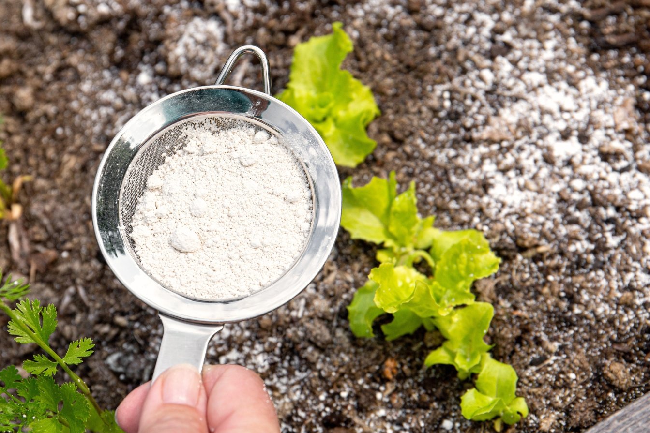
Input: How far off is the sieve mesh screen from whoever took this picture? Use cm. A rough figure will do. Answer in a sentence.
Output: From where the picture was taken, the sieve mesh screen is about 24 centimeters away.
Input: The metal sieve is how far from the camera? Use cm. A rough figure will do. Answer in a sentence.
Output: From where the picture was taken, the metal sieve is about 24 centimeters away.
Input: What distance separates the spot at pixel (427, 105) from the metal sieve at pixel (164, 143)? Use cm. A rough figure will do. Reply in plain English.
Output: Straight-line distance, the spot at pixel (427, 105) to the metal sieve at pixel (164, 143): 10 centimeters.
